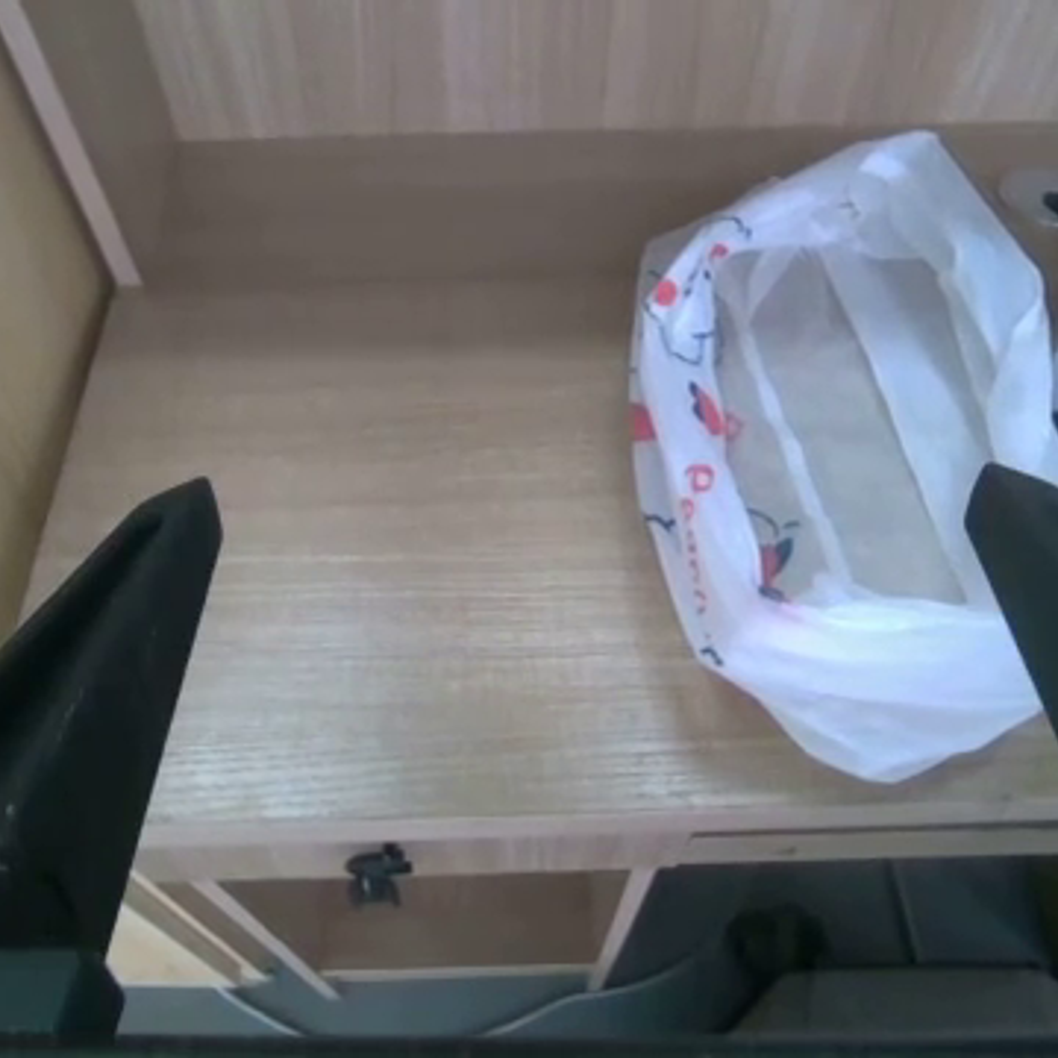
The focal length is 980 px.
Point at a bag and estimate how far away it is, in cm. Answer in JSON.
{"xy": [841, 377], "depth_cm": 54.1}
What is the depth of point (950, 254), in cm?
51.9
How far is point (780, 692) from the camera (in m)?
0.391
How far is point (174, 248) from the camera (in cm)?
60.9
